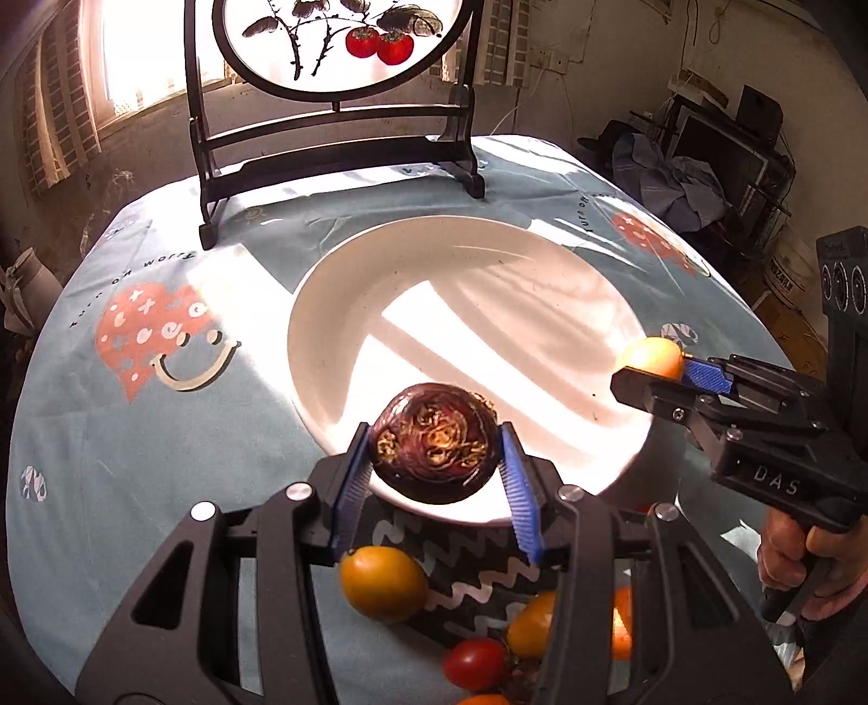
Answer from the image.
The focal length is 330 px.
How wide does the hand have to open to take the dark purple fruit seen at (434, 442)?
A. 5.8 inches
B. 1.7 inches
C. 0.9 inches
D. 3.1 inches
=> B
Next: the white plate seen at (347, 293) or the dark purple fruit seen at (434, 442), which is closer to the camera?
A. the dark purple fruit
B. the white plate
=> A
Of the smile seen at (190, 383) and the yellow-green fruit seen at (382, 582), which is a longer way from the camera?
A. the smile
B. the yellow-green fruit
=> A
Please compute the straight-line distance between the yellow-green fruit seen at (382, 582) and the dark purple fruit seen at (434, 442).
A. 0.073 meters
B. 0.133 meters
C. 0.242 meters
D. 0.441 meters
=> A
